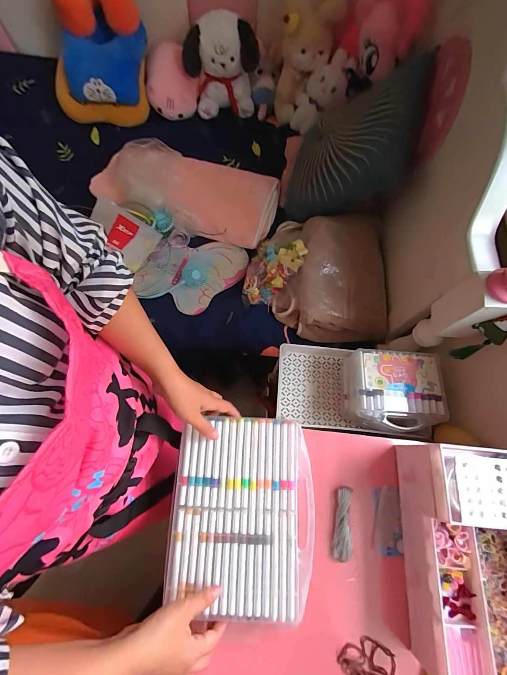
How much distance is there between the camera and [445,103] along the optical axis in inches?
25.64

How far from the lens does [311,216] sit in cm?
92.3

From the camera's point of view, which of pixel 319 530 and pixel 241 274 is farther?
pixel 241 274

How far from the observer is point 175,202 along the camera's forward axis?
0.896m

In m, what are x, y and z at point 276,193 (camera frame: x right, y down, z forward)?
(0.078, -0.483, 1.009)

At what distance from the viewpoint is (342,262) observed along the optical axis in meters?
0.826

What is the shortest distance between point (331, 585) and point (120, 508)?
0.339 m

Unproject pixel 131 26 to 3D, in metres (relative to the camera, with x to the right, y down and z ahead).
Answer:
(-0.417, -1.064, 1.026)

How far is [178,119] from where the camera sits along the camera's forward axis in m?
1.145

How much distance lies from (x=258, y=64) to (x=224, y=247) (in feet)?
2.351

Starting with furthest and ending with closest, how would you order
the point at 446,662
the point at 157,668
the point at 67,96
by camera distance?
the point at 67,96 → the point at 446,662 → the point at 157,668

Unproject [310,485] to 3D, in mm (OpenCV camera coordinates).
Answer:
(89, 230, 468)

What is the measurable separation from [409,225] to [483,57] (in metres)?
0.337

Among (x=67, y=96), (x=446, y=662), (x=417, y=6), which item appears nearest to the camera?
(x=446, y=662)

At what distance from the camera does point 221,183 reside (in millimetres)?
988

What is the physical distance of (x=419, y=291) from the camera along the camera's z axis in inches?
31.72

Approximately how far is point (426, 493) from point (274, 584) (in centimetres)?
25.7

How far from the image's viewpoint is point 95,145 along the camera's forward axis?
1140 millimetres

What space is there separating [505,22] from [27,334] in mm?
932

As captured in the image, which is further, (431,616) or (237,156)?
(237,156)

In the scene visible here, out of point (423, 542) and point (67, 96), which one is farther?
point (67, 96)

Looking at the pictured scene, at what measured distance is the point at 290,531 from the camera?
448 mm

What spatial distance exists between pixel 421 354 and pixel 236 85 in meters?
1.123
